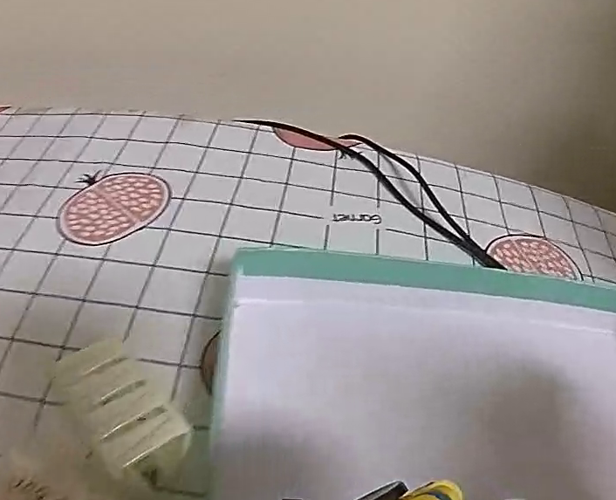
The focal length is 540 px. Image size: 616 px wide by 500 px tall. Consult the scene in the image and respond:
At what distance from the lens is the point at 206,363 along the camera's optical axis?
229 millimetres

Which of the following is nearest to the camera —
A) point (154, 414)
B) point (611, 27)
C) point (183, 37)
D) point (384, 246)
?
point (154, 414)

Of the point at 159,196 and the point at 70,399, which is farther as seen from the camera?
the point at 159,196

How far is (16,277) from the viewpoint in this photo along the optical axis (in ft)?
0.836

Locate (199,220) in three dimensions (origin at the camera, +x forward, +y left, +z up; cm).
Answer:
(30.1, 6.1, 1.8)

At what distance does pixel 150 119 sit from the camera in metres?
0.378

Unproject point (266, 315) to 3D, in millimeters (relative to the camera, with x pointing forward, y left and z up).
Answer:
(247, 19, -30)

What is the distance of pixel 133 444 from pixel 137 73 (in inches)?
14.81

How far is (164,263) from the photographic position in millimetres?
272

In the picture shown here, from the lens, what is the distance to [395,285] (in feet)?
0.827

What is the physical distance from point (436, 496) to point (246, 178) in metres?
0.266

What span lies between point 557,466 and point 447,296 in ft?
0.321

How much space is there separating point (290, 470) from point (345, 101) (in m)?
0.330

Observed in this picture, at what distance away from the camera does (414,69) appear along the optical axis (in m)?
0.416

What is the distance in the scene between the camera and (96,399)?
6.28 inches

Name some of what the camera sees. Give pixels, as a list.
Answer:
- black cable (396,190)

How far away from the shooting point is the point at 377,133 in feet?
1.497

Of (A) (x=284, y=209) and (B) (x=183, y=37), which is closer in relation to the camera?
(A) (x=284, y=209)
